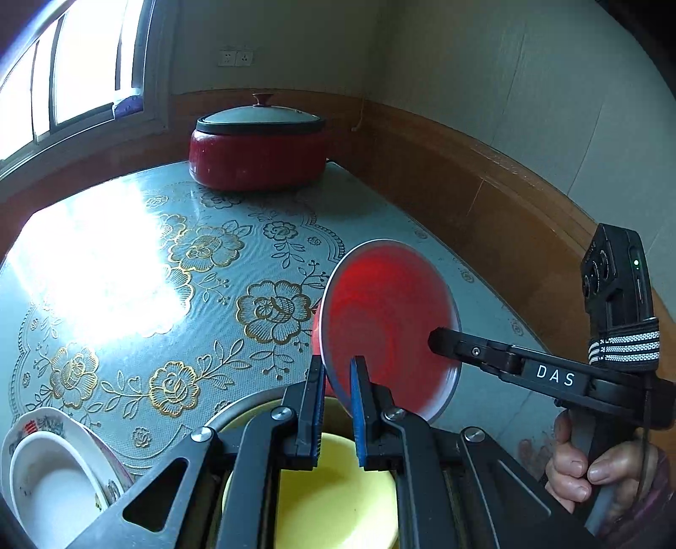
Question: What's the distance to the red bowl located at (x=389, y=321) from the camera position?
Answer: roughly 18.4 cm

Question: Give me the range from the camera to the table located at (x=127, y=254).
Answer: roughly 30.0 cm

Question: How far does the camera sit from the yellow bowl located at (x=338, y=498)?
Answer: roughly 15.9 cm

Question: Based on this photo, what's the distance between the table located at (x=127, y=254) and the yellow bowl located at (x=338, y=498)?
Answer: roughly 41.8 cm

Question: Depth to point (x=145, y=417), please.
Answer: roughly 17.1 cm

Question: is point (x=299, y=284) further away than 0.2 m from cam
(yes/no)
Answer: yes

